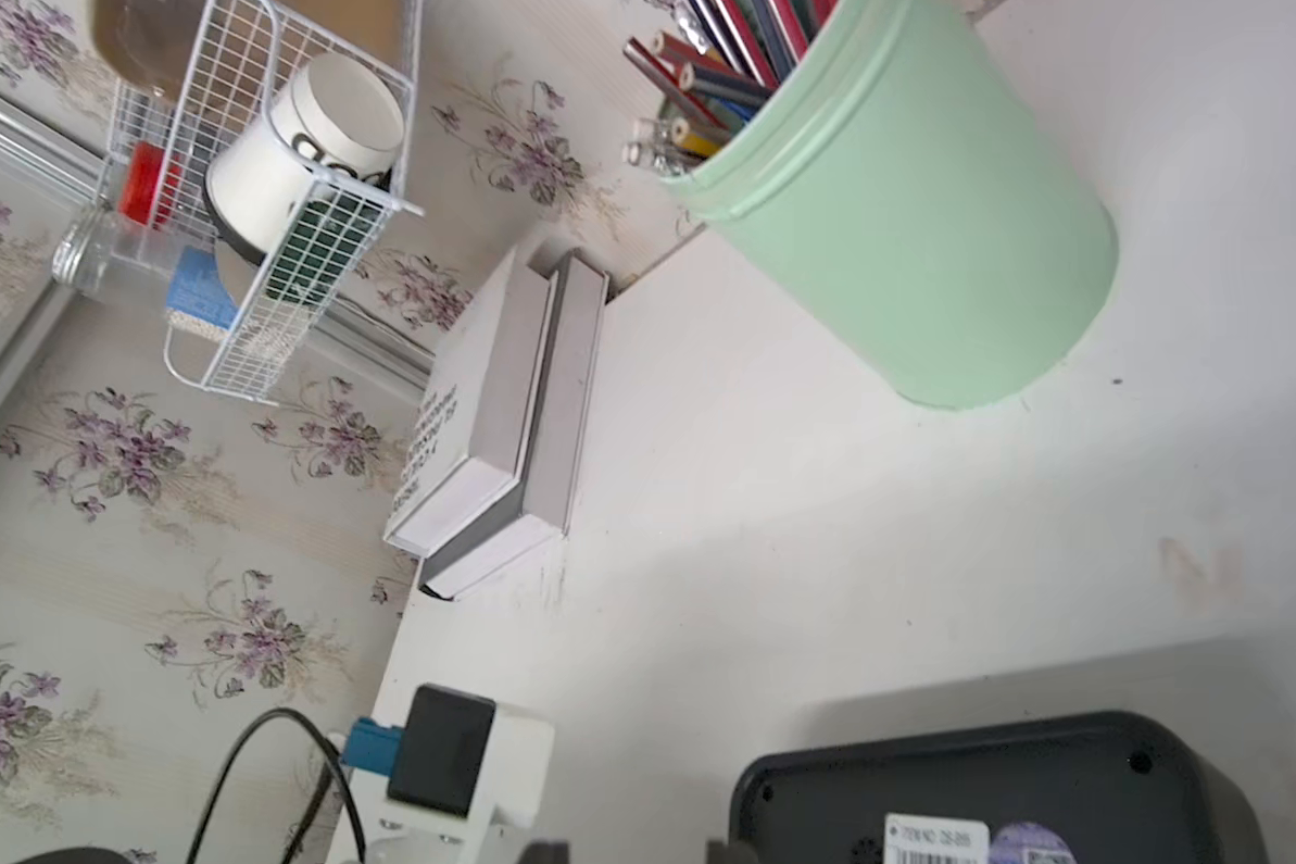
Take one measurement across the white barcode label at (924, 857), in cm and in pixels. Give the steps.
Physical size ≈ 2.9 cm
Opposite edges: (885, 854), (987, 863)
Size in the image = sqrt((987 - 885)^2 + (863 - 854)^2) = 102 px
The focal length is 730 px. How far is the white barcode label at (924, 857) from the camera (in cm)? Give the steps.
Depth = focal length * physical size / size in the image = 730 * 2.9 / 102 = 20.8 cm
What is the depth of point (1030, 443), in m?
0.280
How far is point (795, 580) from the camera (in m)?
0.345
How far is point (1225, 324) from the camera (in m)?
0.243
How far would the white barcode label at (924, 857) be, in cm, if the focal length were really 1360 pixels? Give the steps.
Depth = focal length * physical size / size in the image = 1360 * 2.9 / 102 = 38.7 cm
